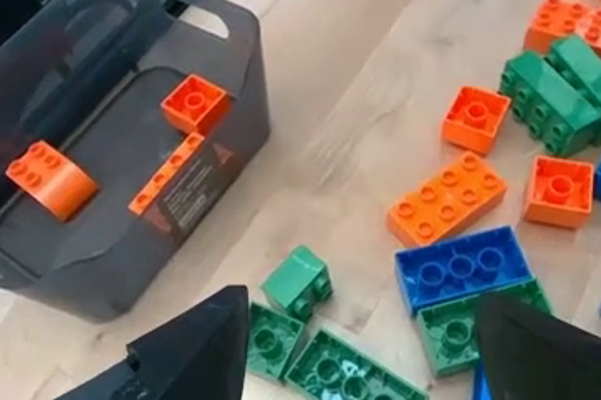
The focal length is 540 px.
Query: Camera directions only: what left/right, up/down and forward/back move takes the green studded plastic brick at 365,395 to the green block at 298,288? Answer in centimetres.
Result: left by 3.3 centimeters, up by 5.2 centimeters, forward by 1.6 centimeters
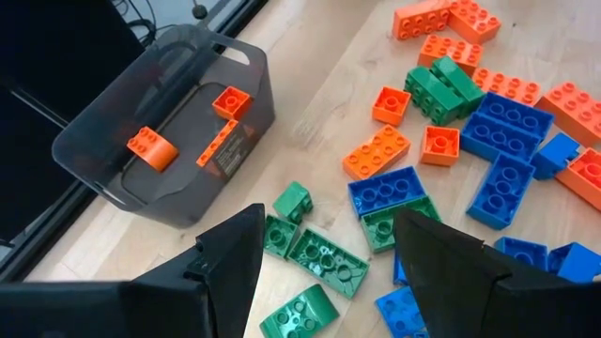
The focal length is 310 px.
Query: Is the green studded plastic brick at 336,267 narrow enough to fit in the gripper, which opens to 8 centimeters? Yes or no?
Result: yes
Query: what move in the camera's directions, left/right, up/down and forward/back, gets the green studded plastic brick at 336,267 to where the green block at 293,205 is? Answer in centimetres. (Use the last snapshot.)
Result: left by 3.8 centimeters, up by 5.4 centimeters, forward by 1.6 centimeters
